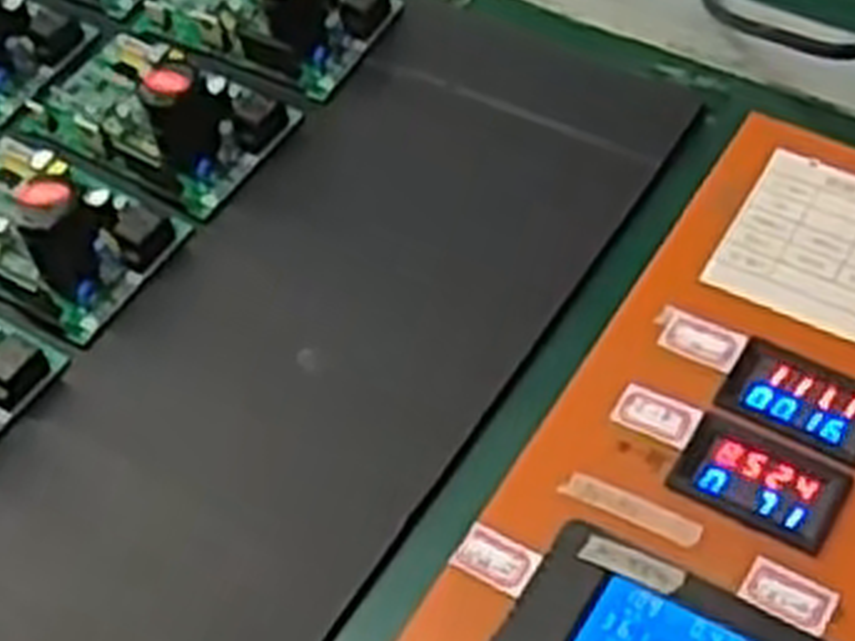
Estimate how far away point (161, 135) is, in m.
0.626
